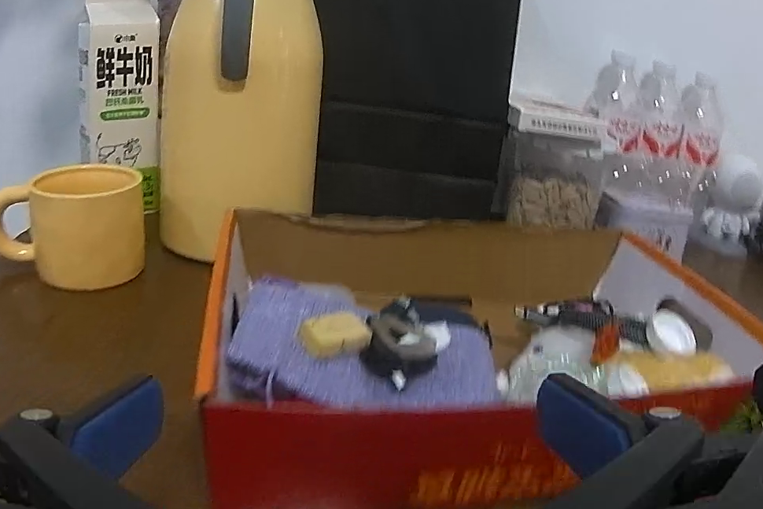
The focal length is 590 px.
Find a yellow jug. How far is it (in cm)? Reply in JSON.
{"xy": [241, 101], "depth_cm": 44.4}
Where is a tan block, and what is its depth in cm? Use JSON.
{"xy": [333, 334], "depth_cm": 29.2}
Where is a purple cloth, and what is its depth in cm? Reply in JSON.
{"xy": [293, 346], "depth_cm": 28.6}
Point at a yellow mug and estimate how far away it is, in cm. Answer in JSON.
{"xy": [84, 227], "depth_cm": 40.2}
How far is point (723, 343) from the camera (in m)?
0.328
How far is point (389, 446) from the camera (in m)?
0.219
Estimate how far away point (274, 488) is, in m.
0.223
